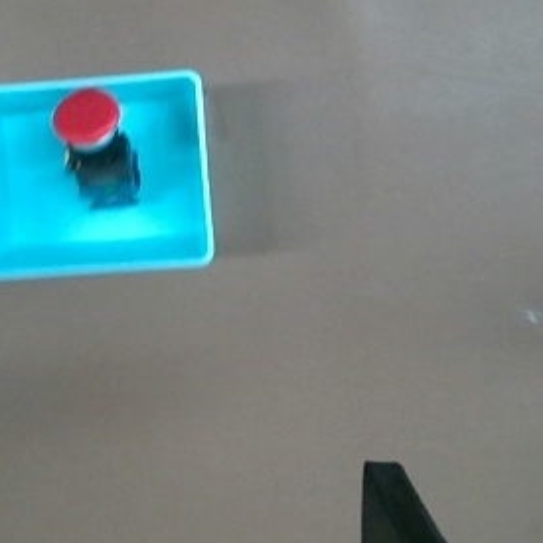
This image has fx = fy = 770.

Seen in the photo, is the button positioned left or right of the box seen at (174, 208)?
left
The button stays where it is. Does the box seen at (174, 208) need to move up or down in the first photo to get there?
up
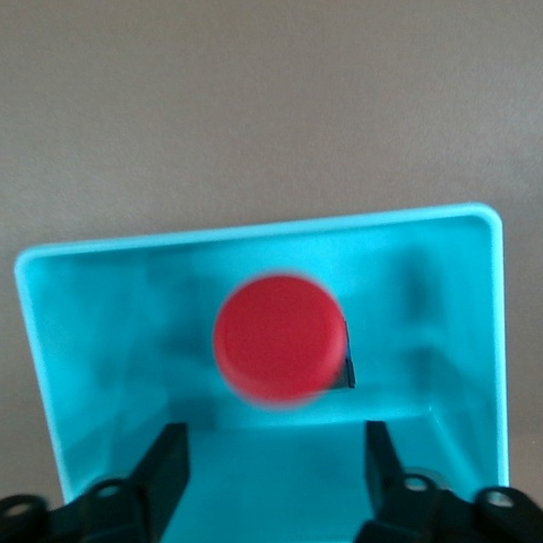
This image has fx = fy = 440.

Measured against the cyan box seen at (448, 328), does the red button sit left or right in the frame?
left
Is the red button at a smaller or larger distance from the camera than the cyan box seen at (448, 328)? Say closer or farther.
closer
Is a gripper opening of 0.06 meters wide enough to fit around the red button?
yes
